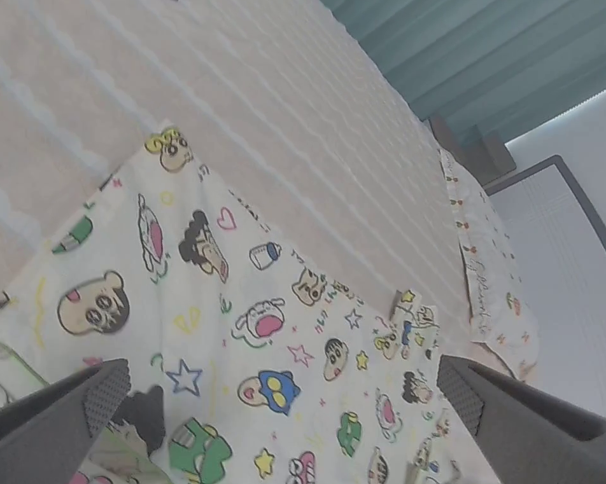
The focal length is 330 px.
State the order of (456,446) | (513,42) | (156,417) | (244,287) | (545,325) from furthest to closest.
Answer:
(513,42)
(545,325)
(456,446)
(244,287)
(156,417)

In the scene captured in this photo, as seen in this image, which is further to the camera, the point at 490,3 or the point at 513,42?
the point at 513,42

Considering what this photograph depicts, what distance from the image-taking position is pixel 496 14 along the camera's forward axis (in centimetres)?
114.5

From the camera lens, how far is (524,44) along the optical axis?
121.6 cm

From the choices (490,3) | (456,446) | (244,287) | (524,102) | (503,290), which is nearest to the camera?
(244,287)

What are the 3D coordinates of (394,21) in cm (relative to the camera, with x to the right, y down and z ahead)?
(43.2, -98.2, 126.9)

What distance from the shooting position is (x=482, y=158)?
1.515 meters

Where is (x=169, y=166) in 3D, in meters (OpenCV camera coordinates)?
(-0.114, -0.064, 0.263)

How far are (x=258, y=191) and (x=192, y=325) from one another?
0.173 m

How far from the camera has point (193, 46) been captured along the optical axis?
36.8cm

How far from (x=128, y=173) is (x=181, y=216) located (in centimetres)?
5.6

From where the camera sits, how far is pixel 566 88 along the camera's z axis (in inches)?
52.36

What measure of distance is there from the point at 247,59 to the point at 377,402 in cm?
50.9

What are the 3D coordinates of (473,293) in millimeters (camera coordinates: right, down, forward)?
(427, 135, 783)

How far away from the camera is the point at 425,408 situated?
1.409 ft

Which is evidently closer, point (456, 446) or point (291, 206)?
point (291, 206)

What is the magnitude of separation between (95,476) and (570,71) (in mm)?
2072

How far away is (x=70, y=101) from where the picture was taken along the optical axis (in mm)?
222

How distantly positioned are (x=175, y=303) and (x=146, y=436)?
9.4cm

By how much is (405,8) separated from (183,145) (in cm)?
144.9

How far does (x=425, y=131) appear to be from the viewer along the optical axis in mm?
1234

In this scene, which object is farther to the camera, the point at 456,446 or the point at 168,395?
the point at 456,446

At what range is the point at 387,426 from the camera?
376 mm
